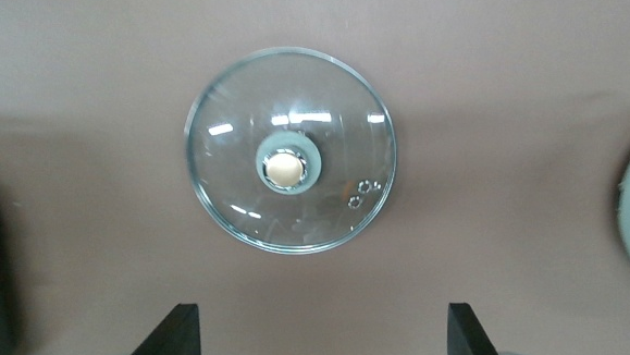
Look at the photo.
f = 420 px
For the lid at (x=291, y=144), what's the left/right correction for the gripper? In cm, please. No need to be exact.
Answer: Left: 5 centimetres.
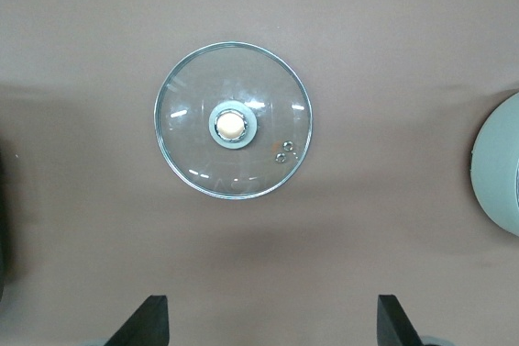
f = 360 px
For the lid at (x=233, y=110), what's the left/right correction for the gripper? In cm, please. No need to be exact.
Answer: Left: 8 centimetres.
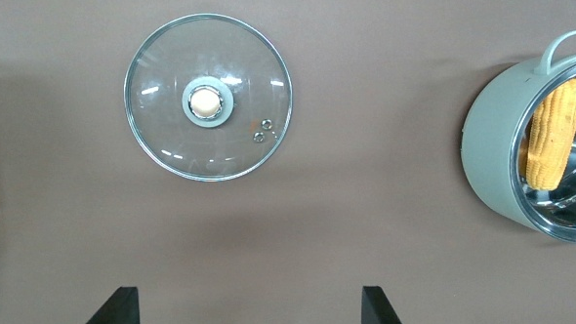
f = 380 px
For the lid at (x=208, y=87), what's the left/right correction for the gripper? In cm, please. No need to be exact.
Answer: Left: 8 centimetres.
